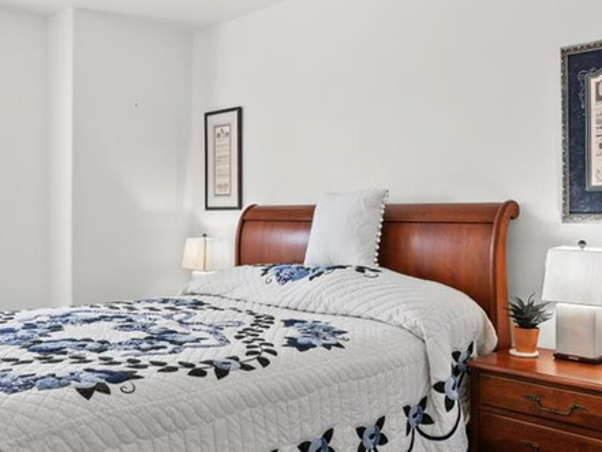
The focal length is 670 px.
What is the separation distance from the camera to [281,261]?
3.78 m

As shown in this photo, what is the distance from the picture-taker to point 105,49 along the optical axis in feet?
14.2

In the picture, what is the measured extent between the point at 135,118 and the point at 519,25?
99.5 inches

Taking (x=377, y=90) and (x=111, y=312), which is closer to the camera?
(x=111, y=312)

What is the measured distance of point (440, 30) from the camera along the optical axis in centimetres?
331

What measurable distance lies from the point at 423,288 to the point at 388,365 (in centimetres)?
55

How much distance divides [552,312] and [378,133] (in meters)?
1.26

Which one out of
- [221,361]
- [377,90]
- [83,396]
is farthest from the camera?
[377,90]

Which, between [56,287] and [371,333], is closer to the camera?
[371,333]

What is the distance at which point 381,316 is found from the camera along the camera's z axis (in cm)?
265

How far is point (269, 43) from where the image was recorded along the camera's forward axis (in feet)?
13.8

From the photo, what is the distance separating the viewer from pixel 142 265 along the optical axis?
14.8 ft

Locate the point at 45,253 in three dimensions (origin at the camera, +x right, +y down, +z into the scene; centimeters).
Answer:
(-168, 18, 437)

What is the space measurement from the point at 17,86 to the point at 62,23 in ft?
1.61

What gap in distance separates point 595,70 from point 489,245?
0.81 meters

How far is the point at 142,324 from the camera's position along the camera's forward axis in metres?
2.60

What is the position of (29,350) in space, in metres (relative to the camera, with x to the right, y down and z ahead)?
(-0.86, 0.39, 2.09)

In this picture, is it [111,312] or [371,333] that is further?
[111,312]

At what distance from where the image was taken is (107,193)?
4316 millimetres

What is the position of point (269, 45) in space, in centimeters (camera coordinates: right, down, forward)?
(-20, -112, 421)

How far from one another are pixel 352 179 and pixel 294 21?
1.08 metres

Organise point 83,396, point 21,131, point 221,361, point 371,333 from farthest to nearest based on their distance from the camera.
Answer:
point 21,131
point 371,333
point 221,361
point 83,396

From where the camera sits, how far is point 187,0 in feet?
13.4
